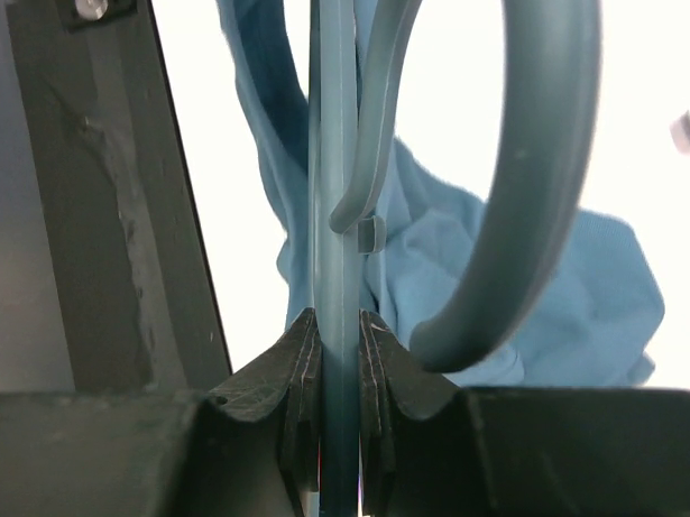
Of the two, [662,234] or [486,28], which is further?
[486,28]

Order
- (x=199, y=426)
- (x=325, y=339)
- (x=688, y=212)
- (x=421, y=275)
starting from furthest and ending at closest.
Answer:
(x=688, y=212) > (x=421, y=275) > (x=325, y=339) > (x=199, y=426)

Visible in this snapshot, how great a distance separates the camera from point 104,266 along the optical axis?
368mm

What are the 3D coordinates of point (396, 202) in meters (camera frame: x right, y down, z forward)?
(0.034, -0.037, 0.291)

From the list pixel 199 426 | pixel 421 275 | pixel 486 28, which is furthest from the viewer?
pixel 486 28

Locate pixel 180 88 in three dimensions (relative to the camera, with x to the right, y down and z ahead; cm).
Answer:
(-14.1, -14.6, 37.5)

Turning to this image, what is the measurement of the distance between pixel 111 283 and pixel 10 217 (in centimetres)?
11.6

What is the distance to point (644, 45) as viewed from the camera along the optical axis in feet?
1.089

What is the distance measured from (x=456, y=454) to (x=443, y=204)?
284mm

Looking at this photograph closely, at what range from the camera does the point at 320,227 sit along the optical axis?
0.389 feet

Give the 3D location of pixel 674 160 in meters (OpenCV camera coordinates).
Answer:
(0.242, -0.072, 0.322)

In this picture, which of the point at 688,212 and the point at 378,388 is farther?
the point at 688,212

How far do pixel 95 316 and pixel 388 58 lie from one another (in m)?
0.362

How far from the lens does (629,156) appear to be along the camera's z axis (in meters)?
0.326

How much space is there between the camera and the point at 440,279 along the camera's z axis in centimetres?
27.4

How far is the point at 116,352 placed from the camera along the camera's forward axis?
359mm

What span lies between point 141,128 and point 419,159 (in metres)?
0.236

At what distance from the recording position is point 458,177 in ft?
1.115

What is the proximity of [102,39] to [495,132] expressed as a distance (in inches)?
13.73

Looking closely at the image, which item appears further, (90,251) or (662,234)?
(90,251)

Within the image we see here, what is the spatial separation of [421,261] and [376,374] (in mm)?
193

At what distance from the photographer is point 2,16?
40.3cm

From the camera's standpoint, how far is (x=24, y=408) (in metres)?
0.032
